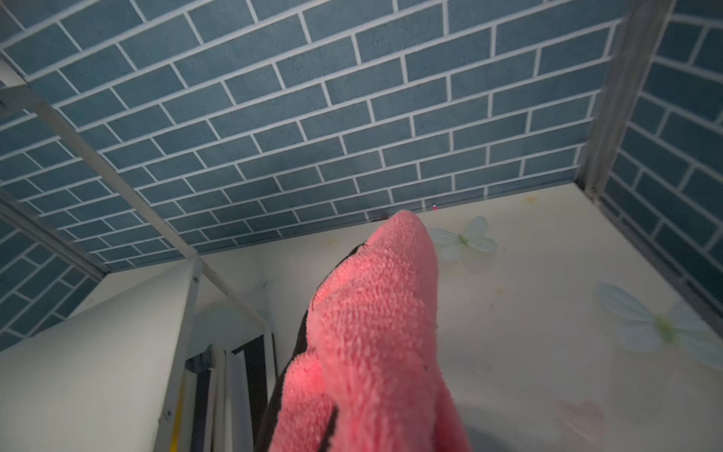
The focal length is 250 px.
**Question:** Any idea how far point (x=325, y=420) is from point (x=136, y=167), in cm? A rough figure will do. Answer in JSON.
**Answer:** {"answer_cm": 68}

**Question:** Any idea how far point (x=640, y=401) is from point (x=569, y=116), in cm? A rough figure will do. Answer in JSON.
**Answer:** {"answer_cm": 38}

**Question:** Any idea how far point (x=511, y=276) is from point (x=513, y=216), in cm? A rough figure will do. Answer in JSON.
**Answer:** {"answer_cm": 12}

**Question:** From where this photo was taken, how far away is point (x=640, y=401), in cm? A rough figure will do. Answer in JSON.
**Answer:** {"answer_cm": 25}

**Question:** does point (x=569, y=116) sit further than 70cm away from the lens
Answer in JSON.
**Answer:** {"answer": false}

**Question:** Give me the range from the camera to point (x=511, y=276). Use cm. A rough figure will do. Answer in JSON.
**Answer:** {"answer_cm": 38}

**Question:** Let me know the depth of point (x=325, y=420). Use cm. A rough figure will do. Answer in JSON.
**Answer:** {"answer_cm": 7}

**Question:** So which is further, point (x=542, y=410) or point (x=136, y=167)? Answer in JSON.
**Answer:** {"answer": "point (x=136, y=167)"}

